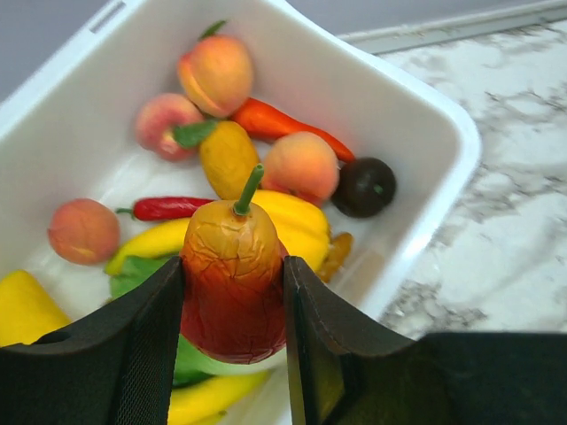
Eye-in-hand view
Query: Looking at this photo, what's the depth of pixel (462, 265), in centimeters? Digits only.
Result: 42.4
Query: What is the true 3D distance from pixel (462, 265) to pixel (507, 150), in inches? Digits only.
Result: 5.9
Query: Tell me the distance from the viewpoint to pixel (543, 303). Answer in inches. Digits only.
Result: 16.5
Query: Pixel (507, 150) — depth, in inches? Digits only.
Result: 18.3
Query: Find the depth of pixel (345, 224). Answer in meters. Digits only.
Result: 0.415
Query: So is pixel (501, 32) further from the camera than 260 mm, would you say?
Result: yes
